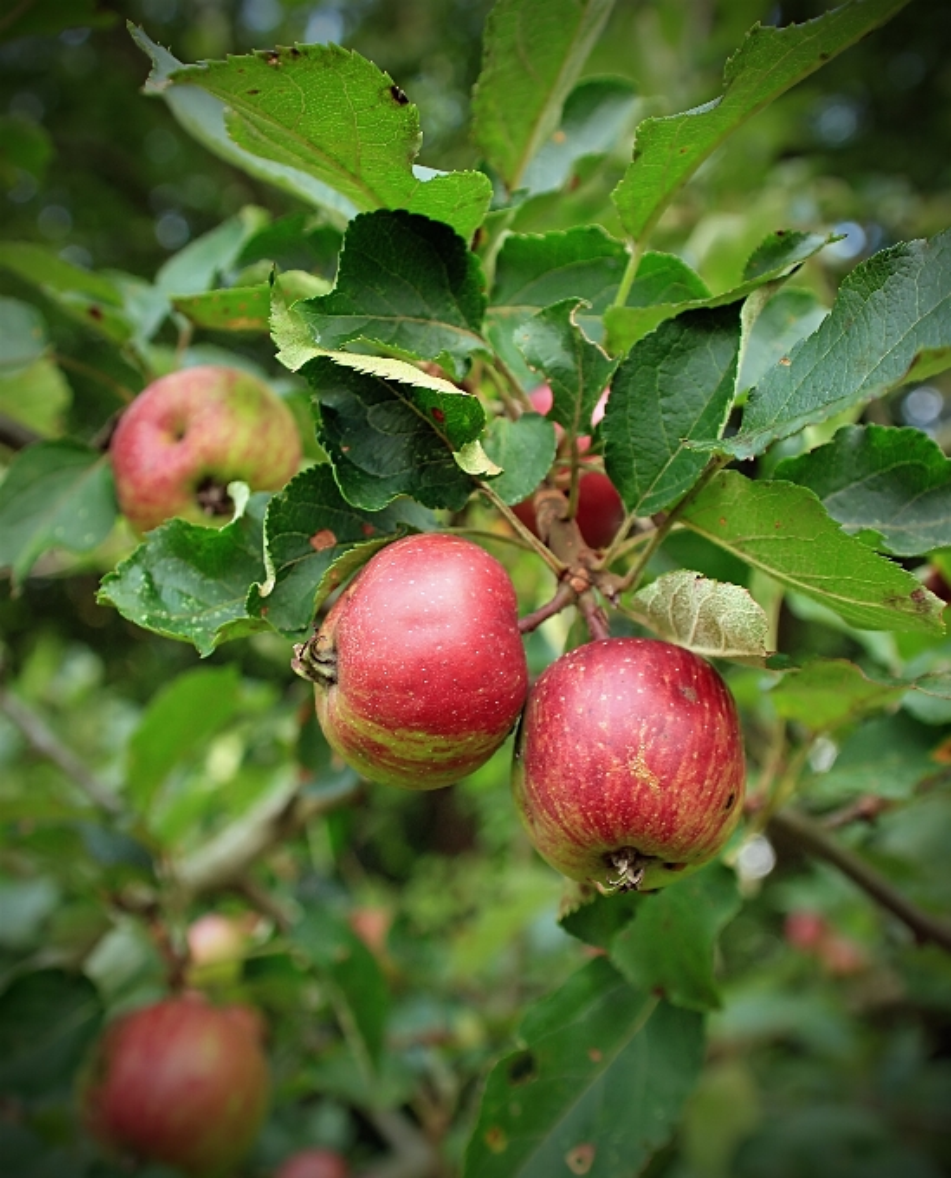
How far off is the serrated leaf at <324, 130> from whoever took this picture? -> About 35.8 centimeters from the camera.
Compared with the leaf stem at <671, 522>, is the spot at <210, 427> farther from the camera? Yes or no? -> yes
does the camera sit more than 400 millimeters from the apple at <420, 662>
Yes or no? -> no
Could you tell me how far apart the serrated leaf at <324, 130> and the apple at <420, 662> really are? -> Estimated: 13.6 centimeters.
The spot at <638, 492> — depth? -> 37.2 centimeters from the camera.
